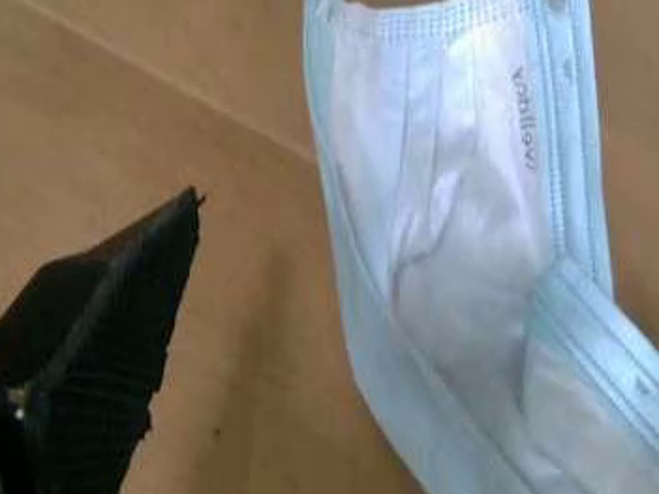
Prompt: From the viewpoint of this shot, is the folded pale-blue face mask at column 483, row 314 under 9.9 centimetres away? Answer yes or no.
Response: No.

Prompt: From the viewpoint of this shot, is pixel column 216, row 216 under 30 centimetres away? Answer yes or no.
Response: Yes.

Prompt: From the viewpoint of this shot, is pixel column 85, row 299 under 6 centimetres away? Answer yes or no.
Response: No.

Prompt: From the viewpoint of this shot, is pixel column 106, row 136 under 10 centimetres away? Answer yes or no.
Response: No.

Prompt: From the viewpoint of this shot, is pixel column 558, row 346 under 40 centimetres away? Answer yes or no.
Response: Yes.

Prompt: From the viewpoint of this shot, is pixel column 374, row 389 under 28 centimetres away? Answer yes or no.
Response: Yes.

